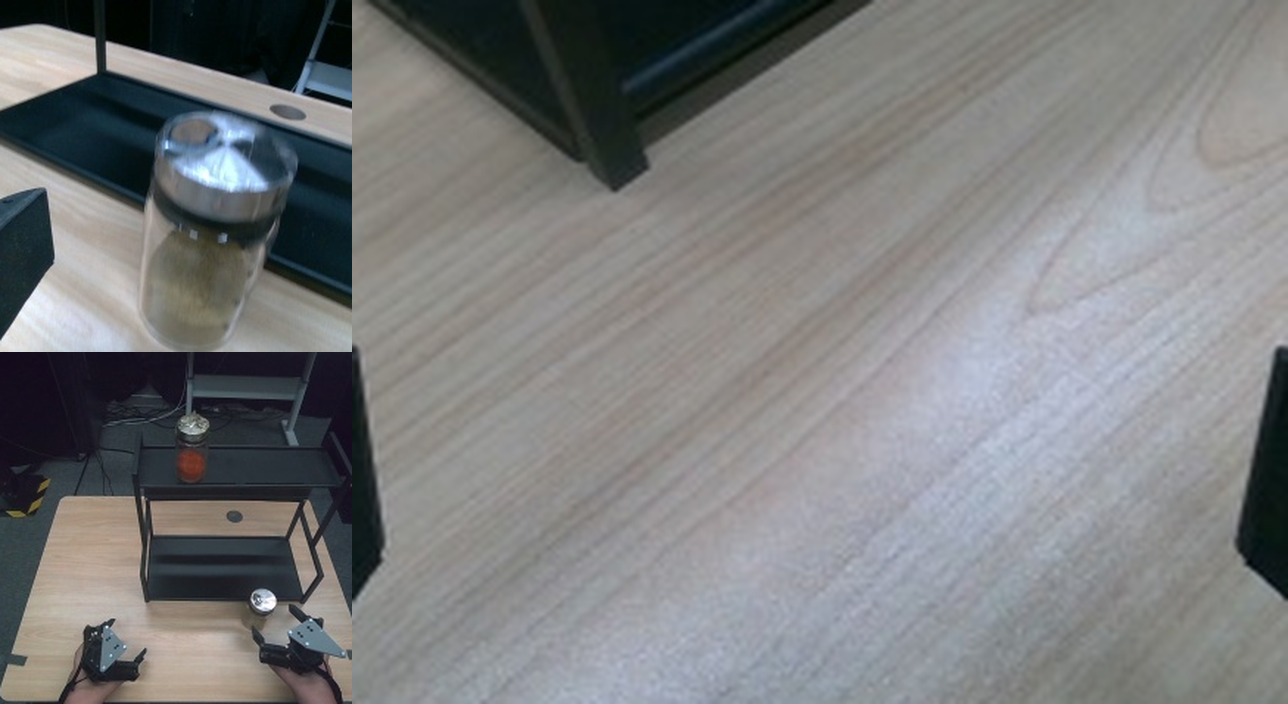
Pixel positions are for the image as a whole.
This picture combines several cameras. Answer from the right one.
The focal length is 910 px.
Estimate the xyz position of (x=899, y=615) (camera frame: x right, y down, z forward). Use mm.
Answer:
(12, 42, 149)

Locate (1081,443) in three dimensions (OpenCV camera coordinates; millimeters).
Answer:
(45, 16, 165)

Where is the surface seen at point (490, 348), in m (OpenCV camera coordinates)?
(-0.074, -0.001, 0.196)

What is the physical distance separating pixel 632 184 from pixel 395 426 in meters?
0.083

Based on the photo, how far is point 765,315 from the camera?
0.193 metres

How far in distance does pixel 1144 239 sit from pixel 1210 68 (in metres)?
0.060

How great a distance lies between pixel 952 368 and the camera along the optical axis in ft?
0.584

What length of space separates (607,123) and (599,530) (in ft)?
0.324

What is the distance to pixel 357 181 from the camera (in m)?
0.244

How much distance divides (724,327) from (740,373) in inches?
0.52

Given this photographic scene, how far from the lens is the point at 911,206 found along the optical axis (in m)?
0.207

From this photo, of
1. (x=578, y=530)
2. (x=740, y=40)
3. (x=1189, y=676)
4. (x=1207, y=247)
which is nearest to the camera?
(x=1189, y=676)

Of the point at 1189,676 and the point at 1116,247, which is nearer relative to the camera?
the point at 1189,676

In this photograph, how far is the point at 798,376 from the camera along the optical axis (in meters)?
0.181

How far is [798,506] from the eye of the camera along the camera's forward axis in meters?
0.163

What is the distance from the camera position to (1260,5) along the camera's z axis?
0.237 metres

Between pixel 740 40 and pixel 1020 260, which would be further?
pixel 740 40

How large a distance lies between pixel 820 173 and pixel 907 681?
0.398 feet

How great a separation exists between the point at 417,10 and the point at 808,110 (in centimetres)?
13.6

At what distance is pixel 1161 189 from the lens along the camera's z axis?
20.1cm

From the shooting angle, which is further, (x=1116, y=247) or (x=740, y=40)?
(x=740, y=40)

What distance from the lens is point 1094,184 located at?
205mm

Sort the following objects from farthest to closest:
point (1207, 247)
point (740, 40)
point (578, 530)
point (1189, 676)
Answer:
point (740, 40)
point (1207, 247)
point (578, 530)
point (1189, 676)
